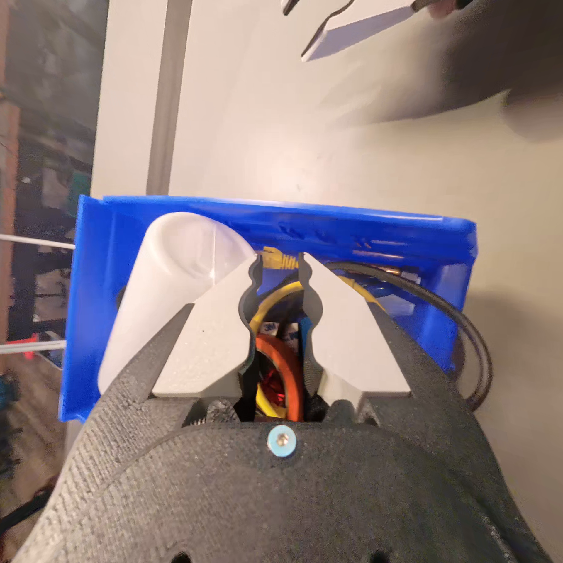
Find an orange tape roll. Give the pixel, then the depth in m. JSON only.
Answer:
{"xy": [283, 362], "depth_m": 0.184}

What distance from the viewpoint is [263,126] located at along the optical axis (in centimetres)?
24.2

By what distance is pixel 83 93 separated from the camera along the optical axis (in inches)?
78.25

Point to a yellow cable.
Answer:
[281, 262]

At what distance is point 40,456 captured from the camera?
2.475m

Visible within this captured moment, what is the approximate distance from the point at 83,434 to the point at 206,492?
1.36 inches

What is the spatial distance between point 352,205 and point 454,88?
10.3 cm

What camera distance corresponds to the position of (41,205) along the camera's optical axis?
117.6 centimetres

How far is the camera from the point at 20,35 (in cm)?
107.0

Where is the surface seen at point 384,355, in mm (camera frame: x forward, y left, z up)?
(73, -32, -23)

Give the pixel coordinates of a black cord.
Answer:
(450, 307)

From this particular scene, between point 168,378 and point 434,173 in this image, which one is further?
point 434,173

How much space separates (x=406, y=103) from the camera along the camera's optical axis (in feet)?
0.603

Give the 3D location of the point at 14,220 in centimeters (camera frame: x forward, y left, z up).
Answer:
(109.9, 124.2, 28.5)

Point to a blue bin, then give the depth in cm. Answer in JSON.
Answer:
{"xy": [335, 213], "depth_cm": 10.8}

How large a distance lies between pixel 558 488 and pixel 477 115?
9.73 inches

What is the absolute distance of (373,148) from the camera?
0.195 metres

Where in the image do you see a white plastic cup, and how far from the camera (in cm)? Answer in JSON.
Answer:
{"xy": [159, 283], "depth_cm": 12.6}

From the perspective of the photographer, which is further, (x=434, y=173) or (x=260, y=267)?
(x=434, y=173)

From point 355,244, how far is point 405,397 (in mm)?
97

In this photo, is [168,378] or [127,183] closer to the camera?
[168,378]

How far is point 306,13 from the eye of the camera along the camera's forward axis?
0.221m
